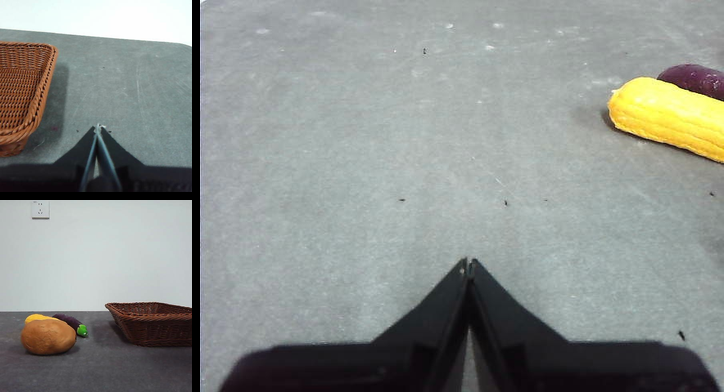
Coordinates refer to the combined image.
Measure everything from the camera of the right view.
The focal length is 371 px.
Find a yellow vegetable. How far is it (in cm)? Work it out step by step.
Position in the image: (667, 118)
Endpoints: (662, 142), (679, 88)
Size in pixels = sqrt((679 - 662)^2 + (142 - 88)^2) = 57 px
Real size: about 4.2 cm
Distance from the camera = focal length * real size / size in pixels = 371 * 4.2 / 57 = 27.3 cm
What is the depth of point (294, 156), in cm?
29.0
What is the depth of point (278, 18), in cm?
50.4
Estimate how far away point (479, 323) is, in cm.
9.8
